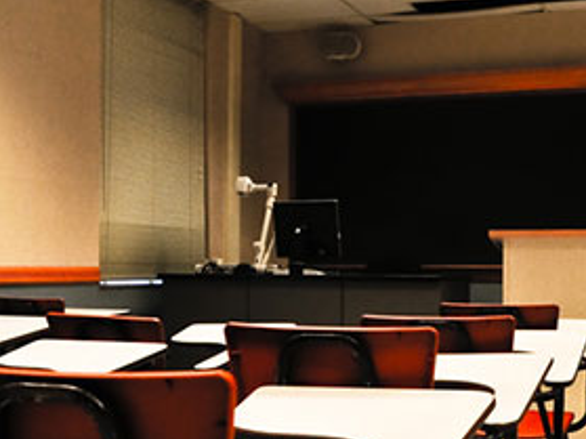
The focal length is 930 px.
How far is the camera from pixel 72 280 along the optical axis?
5236 mm

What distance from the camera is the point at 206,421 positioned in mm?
1060

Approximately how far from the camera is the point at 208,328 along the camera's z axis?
2.91 metres

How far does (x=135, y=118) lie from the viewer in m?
5.89

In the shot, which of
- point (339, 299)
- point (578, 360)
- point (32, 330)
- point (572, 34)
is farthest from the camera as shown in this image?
point (572, 34)

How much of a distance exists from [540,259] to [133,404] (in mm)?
3832

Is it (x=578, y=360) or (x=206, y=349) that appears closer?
(x=578, y=360)

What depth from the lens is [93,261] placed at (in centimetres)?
545

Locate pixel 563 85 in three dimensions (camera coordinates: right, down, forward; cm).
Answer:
(190, -94, 640)

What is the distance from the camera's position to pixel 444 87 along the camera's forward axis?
6695 mm

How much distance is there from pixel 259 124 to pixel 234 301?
2.16 meters

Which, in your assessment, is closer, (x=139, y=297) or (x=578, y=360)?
(x=578, y=360)

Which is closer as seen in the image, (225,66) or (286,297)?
(286,297)

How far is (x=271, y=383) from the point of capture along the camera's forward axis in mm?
1990

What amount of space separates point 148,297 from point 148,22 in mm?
1740

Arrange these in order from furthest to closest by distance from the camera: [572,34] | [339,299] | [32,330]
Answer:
[572,34] > [339,299] > [32,330]

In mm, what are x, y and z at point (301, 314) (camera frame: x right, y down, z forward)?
(54, 542, 5313)

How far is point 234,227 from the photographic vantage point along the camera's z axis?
6843mm

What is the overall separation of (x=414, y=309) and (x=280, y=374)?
312cm

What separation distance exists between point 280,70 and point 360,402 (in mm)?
5983

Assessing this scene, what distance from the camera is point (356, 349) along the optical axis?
1.90 meters

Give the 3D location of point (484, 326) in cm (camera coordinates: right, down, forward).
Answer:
(51, 29, 244)

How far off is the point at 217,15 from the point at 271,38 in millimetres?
684
